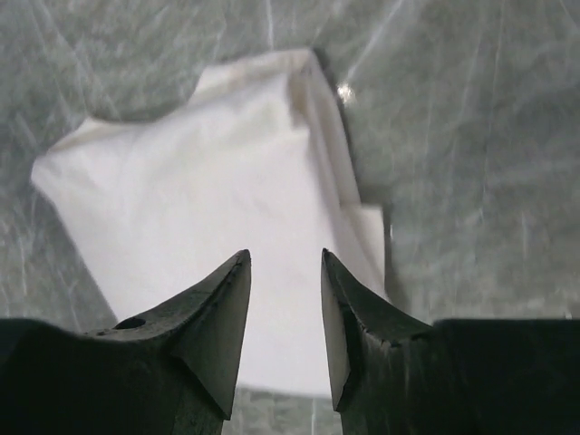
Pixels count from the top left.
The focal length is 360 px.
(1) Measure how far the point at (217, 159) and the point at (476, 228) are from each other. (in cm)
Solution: 16.4
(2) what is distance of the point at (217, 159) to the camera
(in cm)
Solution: 22.4
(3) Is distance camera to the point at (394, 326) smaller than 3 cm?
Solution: No
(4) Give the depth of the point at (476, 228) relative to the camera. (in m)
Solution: 0.213
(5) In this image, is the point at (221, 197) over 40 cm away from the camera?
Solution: No
